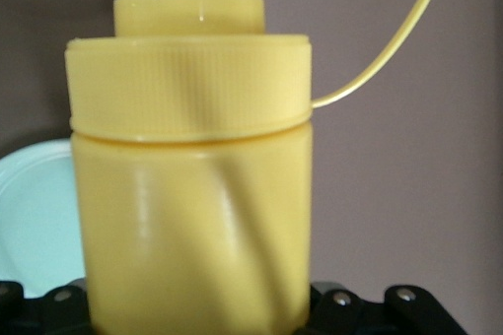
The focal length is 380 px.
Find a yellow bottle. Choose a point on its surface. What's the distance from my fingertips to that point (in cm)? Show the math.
Where the fingertips would meet: pixel (215, 257), depth ≈ 16.4 cm
Yellow bottle: pixel (191, 101), depth ≈ 6.8 cm
Ahead = object depth - fingertip depth = 6.8 - 16.4 = -9.6 cm
Right of the fingertips ≈ 0.2 cm
Down from the fingertips ≈ -6.3 cm
Straight-line distance = √(ahead² + right² + down²) = √((-9.6)² + 0.2² + (-6.3)²) = 11.5 cm
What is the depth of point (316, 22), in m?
0.36
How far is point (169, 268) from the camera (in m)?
0.07
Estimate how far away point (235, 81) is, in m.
0.07
